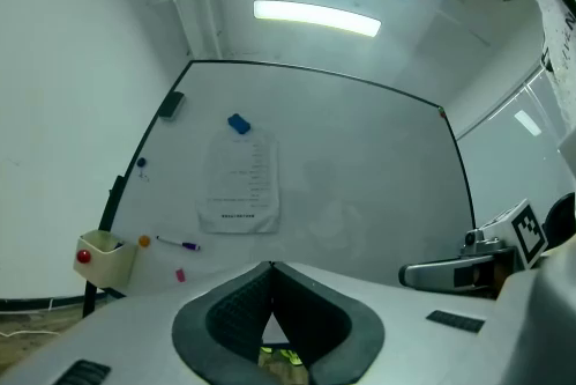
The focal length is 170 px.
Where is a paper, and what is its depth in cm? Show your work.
Position in the image: (240, 199)
Opposite edges: (203, 180), (277, 180)
Apparent span = 277 - 203 = 74 px
True span ≈ 19.8 cm
Depth = focal length × true span / apparent span = 170 × 19.8 / 74 = 45.5 cm
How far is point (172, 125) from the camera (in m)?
0.525
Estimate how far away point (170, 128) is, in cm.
51.9
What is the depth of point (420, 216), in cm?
42.2
